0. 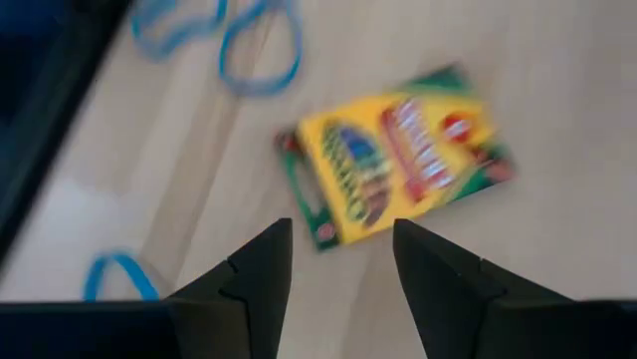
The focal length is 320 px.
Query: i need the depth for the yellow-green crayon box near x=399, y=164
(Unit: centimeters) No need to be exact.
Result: roughly 17 centimetres
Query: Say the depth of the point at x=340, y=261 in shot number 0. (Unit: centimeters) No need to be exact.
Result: roughly 17 centimetres
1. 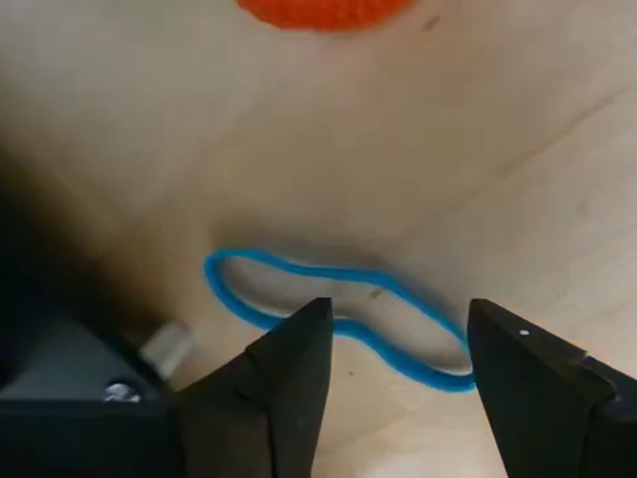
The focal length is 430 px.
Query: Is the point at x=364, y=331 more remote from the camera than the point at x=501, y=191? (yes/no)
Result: yes
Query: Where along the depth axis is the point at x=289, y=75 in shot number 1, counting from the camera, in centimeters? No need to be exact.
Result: roughly 9 centimetres
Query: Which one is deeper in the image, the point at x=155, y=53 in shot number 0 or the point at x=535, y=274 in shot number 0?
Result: the point at x=155, y=53 in shot number 0
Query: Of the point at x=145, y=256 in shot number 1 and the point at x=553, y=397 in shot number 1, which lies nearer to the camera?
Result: the point at x=553, y=397 in shot number 1
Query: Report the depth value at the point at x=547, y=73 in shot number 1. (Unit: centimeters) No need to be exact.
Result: roughly 8 centimetres
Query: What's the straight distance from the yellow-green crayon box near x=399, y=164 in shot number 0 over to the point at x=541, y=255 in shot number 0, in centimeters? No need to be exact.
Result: roughly 9 centimetres
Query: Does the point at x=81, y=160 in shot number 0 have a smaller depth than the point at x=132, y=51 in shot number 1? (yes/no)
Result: no
